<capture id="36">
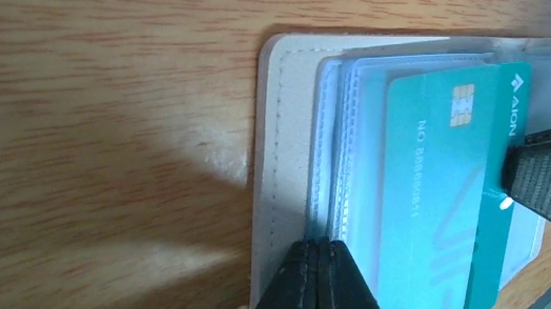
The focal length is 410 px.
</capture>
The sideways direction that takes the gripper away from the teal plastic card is left.
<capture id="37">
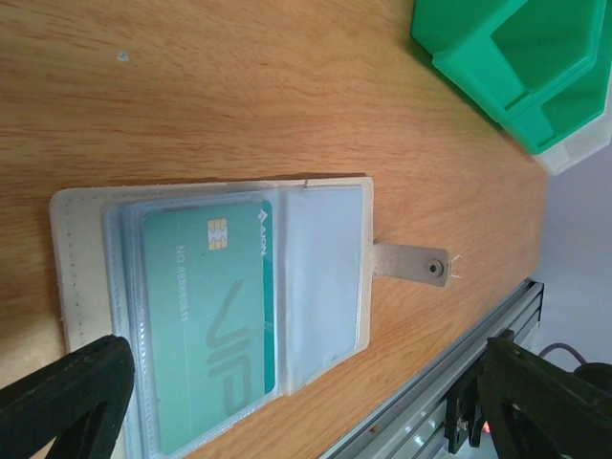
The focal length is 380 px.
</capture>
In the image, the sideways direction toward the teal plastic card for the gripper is left.
